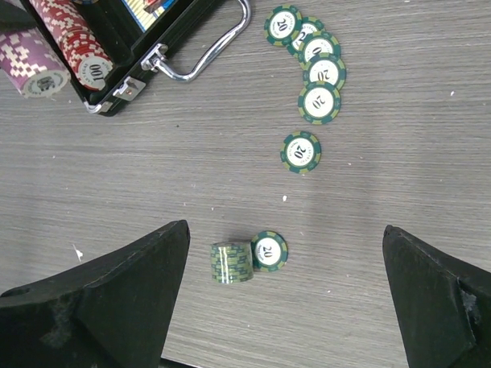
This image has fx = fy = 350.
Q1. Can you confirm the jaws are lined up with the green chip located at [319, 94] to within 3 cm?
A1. No.

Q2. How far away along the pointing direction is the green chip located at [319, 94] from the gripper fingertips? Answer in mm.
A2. 193 mm ahead.

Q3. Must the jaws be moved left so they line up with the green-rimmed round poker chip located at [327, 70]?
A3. No.

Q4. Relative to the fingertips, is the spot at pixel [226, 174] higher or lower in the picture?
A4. The spot at pixel [226, 174] is higher in the picture.

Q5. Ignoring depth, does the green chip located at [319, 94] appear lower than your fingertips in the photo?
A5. No.

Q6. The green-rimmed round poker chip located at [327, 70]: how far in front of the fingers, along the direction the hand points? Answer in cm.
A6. Close to 20.9 cm.

